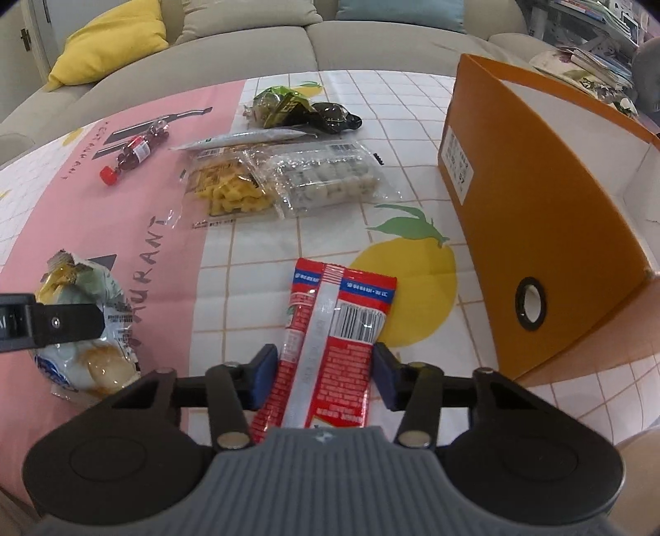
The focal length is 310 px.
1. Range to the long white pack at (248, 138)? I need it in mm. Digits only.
253
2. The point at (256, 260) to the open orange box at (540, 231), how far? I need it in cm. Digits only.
17.5
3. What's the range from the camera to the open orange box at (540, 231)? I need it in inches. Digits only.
4.8
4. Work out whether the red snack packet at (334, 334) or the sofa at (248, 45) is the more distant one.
sofa
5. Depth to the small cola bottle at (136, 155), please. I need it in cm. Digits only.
27.8
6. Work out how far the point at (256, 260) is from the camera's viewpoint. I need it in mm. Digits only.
209
